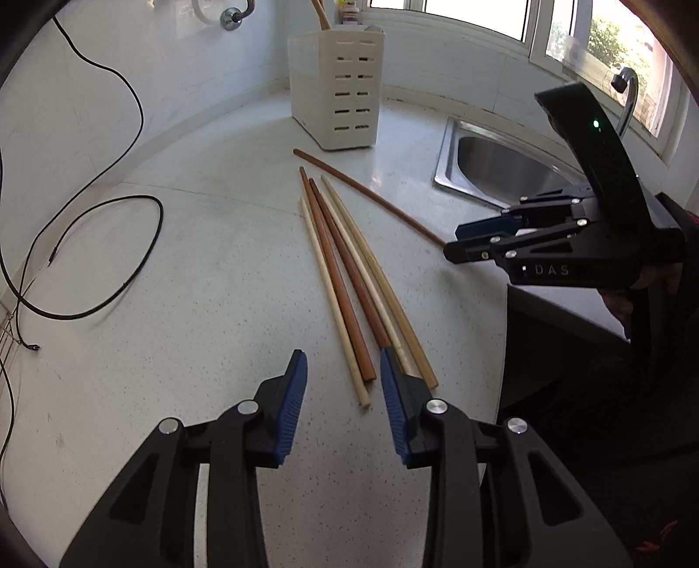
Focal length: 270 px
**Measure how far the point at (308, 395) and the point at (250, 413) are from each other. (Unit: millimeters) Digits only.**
78

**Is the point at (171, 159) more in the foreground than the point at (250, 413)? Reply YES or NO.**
NO

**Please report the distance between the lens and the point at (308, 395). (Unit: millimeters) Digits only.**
148

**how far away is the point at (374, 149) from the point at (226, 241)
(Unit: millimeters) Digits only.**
245

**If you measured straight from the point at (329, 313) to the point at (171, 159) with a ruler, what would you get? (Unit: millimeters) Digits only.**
396

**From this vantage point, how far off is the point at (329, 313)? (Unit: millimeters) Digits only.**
181

